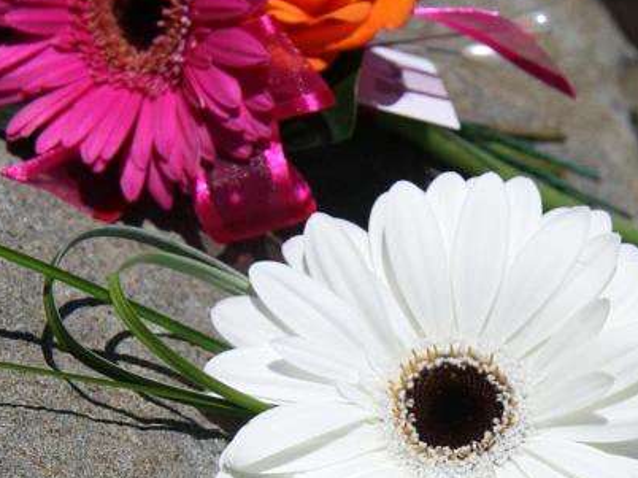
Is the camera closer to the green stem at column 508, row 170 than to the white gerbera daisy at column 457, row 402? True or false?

false

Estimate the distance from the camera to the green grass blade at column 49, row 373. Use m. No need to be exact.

Approximately 0.50 metres.

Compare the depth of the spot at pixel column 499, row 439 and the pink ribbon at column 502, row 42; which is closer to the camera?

It's the spot at pixel column 499, row 439.

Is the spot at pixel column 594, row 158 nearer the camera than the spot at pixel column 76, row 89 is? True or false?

false

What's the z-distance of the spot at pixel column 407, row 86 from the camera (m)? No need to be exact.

Close to 0.57 metres.

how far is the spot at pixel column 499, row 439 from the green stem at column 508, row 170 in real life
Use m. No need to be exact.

Close to 0.12 metres.

